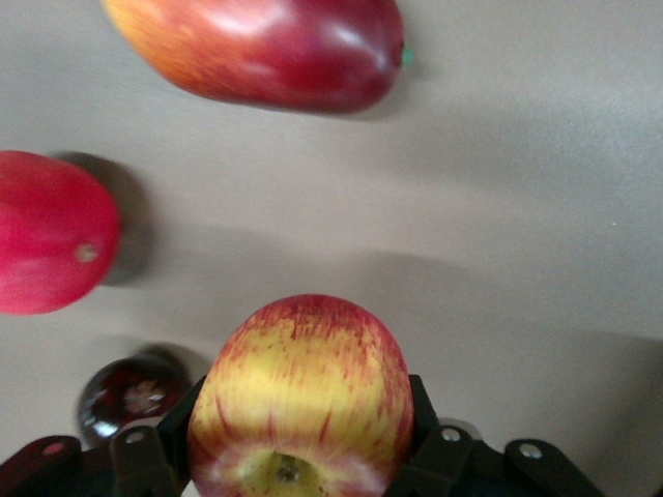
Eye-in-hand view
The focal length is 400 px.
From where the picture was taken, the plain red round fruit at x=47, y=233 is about 17 centimetres away.
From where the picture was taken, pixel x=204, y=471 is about 11 centimetres away.
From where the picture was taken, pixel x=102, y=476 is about 10 centimetres away.
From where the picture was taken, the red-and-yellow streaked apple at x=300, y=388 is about 11 centimetres away.
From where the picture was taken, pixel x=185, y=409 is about 13 centimetres away.
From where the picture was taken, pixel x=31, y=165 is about 18 centimetres away.
